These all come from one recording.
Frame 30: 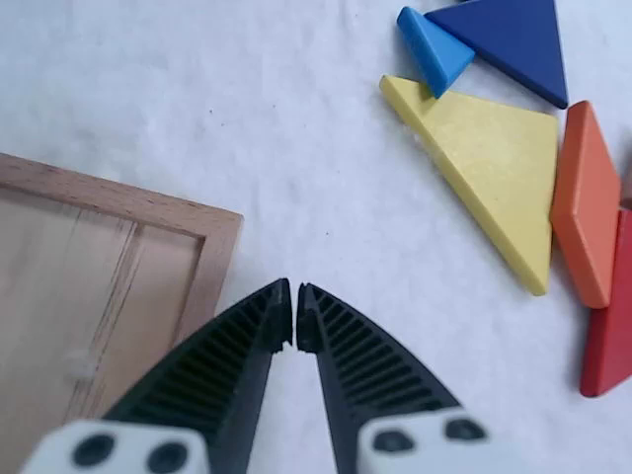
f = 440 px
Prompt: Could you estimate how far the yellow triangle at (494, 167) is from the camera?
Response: Depth: 16.3 centimeters.

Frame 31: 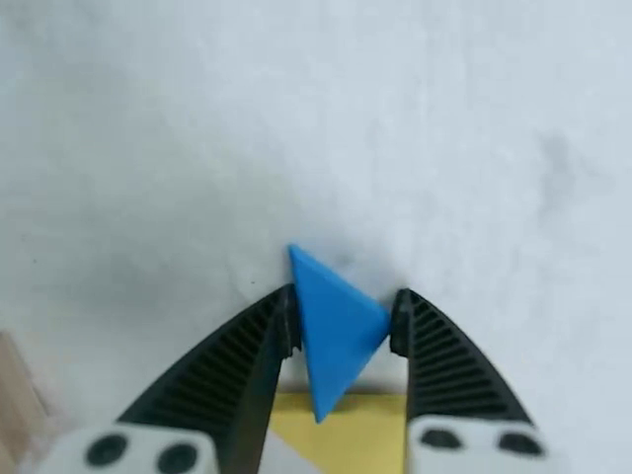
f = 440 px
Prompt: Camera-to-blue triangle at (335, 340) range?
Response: 11.9 centimeters, roughly.

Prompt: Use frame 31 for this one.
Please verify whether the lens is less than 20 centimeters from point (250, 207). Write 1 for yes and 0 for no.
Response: 1

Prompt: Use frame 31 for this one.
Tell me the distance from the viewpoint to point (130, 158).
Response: 11.2 centimeters, roughly.

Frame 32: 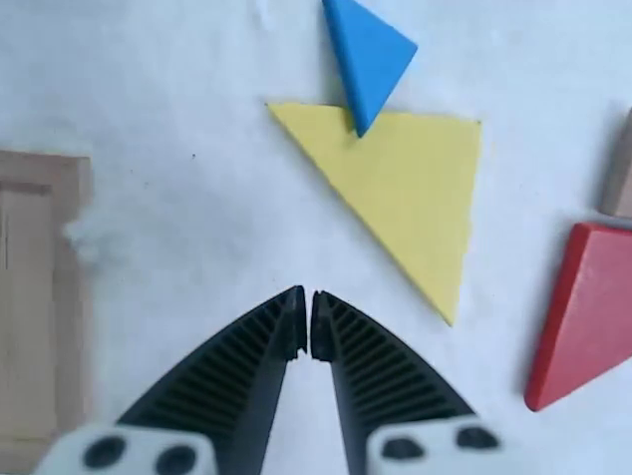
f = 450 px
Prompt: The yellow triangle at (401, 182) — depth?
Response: It's about 15.1 centimeters away.

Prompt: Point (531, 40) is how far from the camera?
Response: 14.8 centimeters, roughly.

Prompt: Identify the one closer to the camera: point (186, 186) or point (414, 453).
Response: Pretty sure it's point (414, 453).

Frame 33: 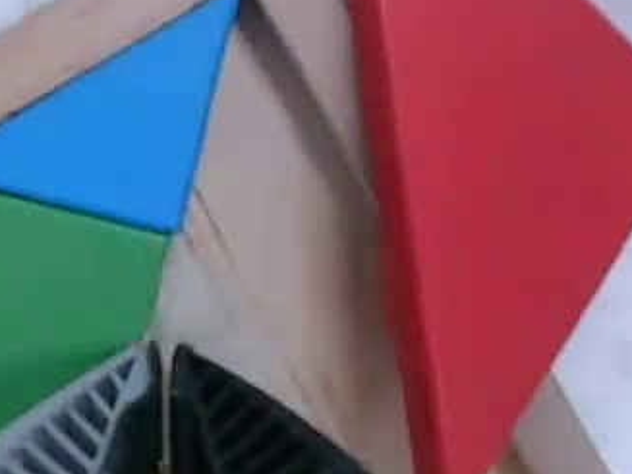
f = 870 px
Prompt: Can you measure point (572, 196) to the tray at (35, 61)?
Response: ~7.4 centimeters

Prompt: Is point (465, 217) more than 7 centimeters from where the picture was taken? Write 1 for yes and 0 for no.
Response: 1

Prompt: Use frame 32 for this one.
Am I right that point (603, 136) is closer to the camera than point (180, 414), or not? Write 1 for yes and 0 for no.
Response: 0

